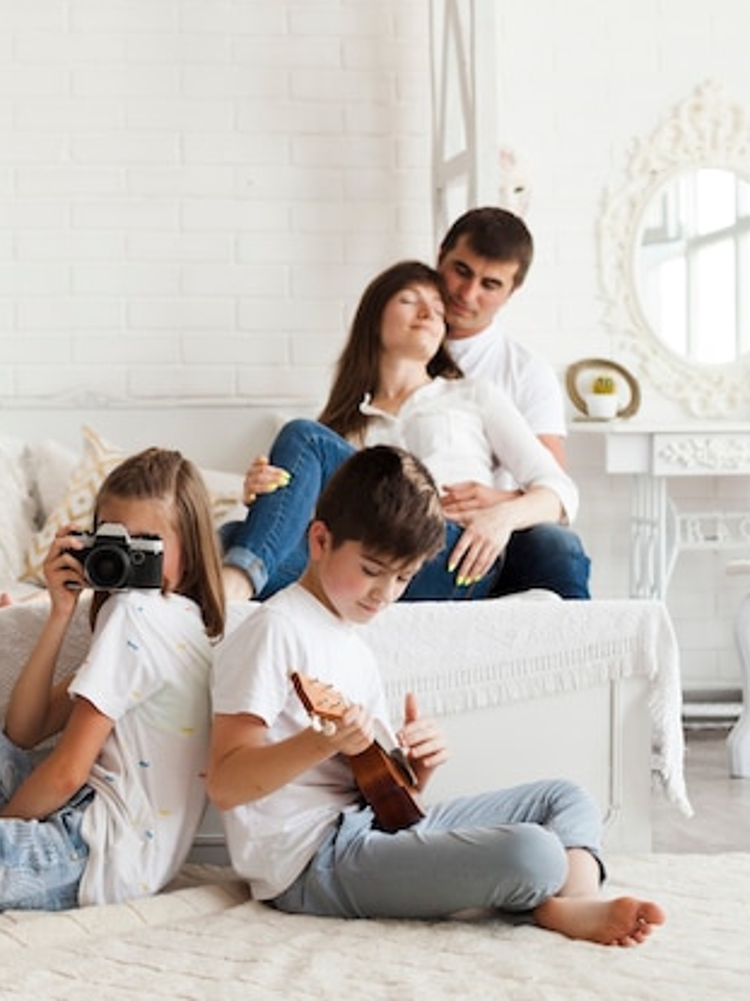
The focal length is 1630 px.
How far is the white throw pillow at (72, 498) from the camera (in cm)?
355.7
